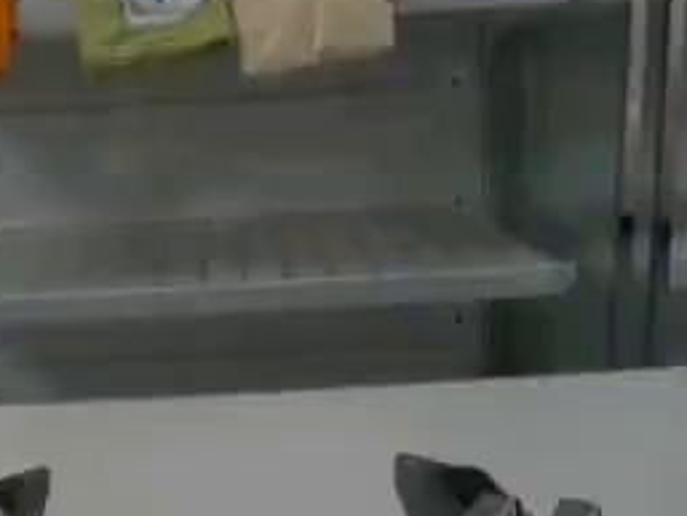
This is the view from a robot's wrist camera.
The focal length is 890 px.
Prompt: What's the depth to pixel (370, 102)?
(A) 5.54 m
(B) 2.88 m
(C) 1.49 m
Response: (C) 1.49 m

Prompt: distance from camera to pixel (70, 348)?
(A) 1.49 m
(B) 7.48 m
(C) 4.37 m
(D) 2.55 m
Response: (A) 1.49 m

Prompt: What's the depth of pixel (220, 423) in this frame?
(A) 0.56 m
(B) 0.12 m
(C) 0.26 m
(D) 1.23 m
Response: (A) 0.56 m

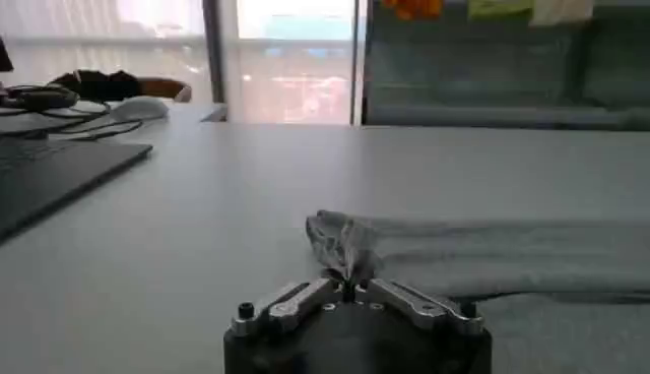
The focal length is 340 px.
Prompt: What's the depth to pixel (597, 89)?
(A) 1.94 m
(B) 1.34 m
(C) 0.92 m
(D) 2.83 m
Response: (B) 1.34 m

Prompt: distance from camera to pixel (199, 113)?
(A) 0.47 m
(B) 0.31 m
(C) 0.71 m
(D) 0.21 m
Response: (C) 0.71 m

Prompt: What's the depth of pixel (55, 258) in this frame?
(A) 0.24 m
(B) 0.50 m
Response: (A) 0.24 m

